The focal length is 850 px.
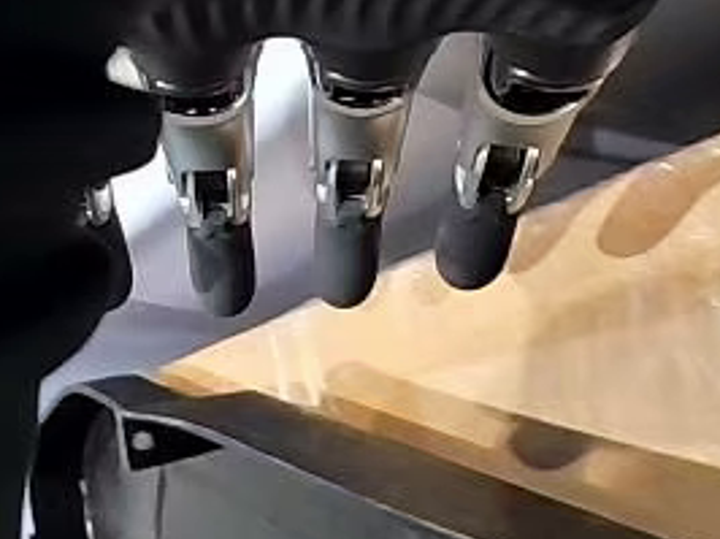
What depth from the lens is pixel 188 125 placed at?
0.462 feet

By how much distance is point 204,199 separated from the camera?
6.25 inches

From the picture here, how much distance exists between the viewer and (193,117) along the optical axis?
138 mm

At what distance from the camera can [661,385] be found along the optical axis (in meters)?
0.159

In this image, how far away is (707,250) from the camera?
15.4cm

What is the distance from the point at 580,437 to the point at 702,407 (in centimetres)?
2.6

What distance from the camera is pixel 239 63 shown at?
0.397ft

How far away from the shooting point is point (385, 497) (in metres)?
0.172

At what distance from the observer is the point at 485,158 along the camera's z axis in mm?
146

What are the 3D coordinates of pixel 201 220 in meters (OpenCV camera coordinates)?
(-0.030, -0.009, 0.163)

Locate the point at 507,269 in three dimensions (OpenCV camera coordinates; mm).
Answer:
(31, 1, 187)

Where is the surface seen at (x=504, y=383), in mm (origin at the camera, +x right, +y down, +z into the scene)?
(32, 25, 187)

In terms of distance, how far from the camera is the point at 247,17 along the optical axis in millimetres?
82
